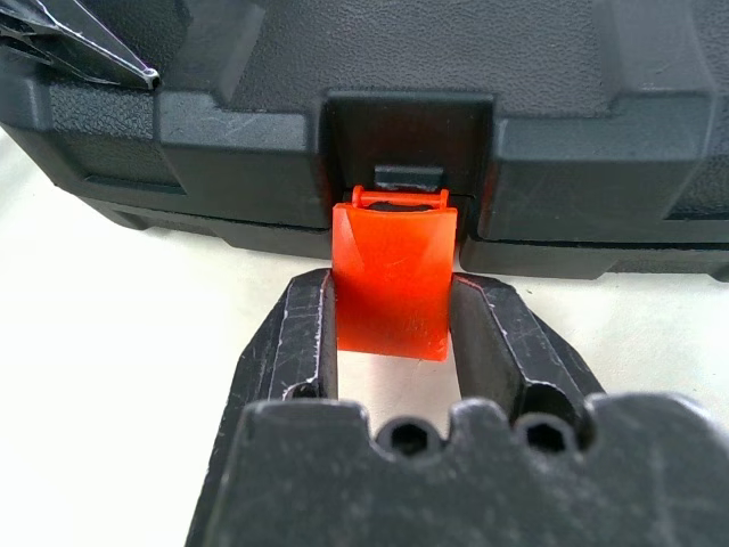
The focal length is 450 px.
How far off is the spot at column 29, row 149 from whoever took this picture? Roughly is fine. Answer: 12 cm.
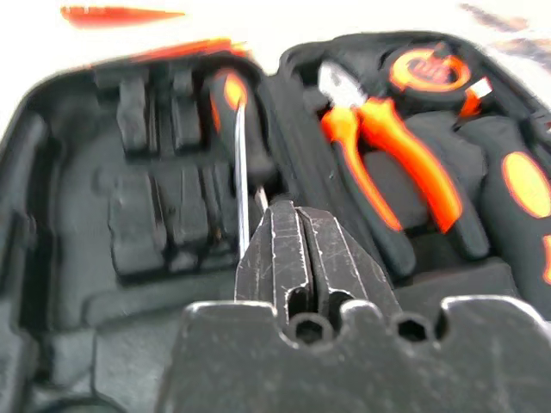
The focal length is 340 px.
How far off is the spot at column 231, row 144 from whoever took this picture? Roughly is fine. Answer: 17 cm.
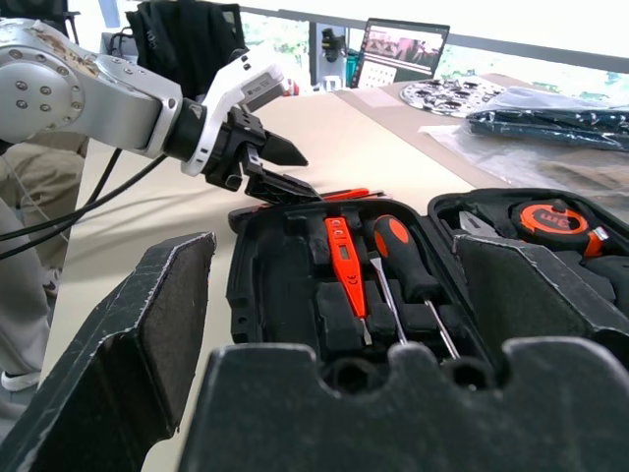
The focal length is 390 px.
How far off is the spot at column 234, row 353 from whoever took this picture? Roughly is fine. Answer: 5 cm.
